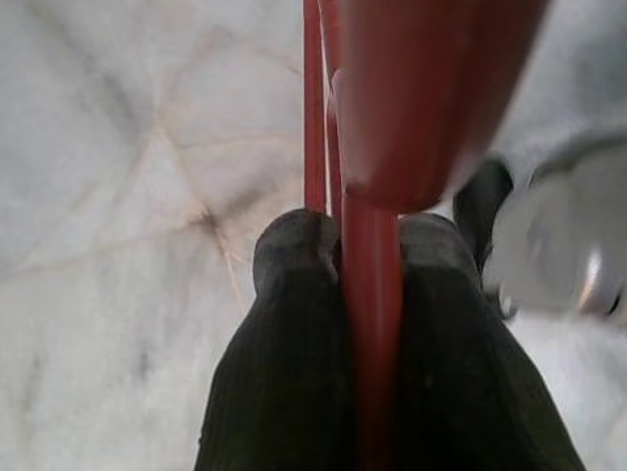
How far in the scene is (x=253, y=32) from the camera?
59.6cm

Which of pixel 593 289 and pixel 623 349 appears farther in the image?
pixel 623 349

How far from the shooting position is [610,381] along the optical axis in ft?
2.025

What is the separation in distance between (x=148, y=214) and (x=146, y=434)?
28.5cm

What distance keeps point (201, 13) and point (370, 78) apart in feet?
1.951

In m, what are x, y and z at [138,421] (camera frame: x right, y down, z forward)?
(-0.225, 0.240, 0.680)

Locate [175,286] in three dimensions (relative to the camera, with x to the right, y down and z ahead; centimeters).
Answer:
(-17.2, 6.4, 65.4)

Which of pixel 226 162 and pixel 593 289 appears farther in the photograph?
pixel 226 162

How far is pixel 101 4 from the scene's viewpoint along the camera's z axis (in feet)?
2.040

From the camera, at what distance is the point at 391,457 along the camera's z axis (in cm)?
6.9

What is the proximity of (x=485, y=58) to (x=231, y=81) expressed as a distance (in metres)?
0.576

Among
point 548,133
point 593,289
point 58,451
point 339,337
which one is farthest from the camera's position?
point 58,451

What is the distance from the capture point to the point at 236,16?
1.956 ft

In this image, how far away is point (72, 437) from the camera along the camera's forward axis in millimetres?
692

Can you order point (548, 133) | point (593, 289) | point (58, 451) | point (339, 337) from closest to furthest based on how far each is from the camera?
1. point (339, 337)
2. point (593, 289)
3. point (548, 133)
4. point (58, 451)

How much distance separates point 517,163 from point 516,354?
22.87 inches

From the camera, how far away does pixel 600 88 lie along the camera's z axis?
570mm

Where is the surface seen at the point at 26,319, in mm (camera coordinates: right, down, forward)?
(-375, 110, 684)

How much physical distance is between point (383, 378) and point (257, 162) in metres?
0.571

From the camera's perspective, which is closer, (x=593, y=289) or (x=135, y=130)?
(x=593, y=289)

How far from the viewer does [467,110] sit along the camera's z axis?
7.6 cm

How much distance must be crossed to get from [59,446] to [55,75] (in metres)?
0.481

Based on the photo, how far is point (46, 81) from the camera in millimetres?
642
